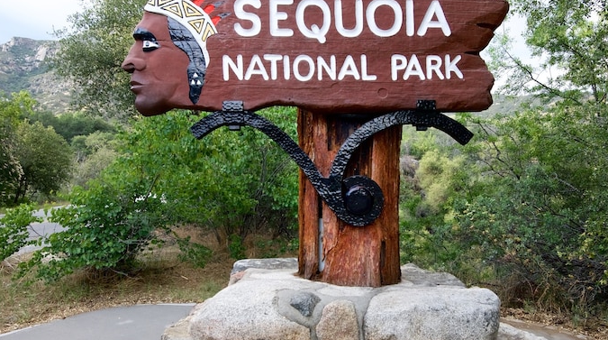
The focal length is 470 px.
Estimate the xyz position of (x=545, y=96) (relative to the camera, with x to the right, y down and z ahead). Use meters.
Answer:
(4.14, -1.27, 7.70)

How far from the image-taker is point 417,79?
2.63 meters

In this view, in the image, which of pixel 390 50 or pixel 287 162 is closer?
pixel 390 50

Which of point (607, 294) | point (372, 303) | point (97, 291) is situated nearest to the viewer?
point (372, 303)

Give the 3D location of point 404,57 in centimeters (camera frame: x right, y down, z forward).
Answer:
(58, -64, 264)

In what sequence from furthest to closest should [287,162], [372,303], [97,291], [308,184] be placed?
[287,162], [97,291], [308,184], [372,303]

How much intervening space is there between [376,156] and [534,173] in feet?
13.2

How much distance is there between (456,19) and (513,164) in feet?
17.8

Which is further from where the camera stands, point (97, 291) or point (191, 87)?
point (97, 291)

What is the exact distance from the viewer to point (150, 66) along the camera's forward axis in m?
2.69

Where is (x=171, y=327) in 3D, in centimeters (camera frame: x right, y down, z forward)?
(-81, 98, 294)

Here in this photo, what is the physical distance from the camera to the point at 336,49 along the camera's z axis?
8.68ft

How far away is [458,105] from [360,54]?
2.07 feet

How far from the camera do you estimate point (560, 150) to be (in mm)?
6067

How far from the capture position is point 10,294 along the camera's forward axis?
545 cm

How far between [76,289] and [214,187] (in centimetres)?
197

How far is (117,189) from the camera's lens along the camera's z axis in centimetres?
586

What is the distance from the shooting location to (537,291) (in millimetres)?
5154

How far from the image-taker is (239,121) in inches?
105

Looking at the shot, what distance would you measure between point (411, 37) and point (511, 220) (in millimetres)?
3366

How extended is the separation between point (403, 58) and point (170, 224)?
4.39 metres

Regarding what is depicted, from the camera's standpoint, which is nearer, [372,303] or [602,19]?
[372,303]

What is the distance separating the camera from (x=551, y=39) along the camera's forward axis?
7.41 metres
